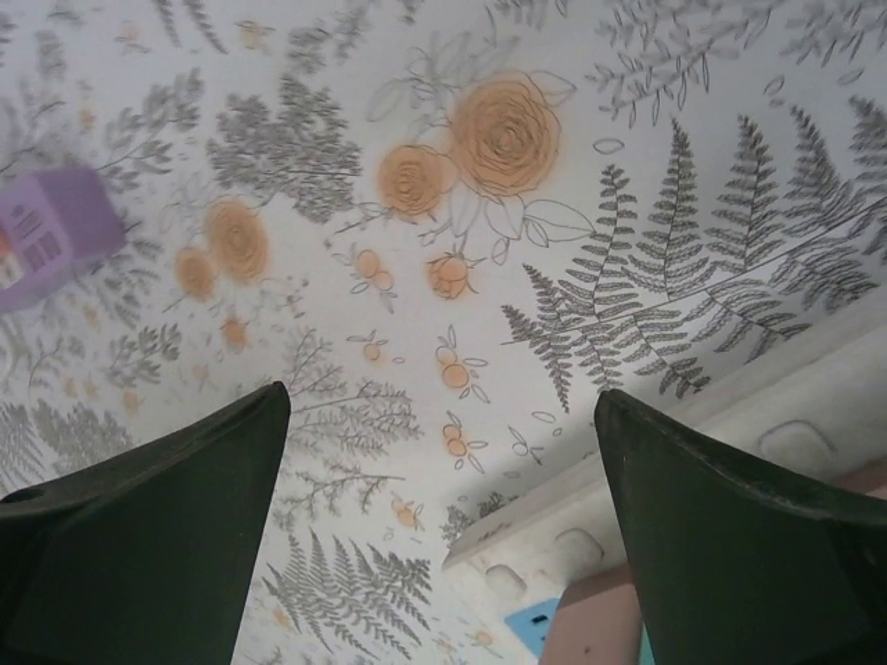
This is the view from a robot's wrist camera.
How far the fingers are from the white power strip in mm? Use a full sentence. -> The white power strip sits 100mm from the gripper's fingertips.
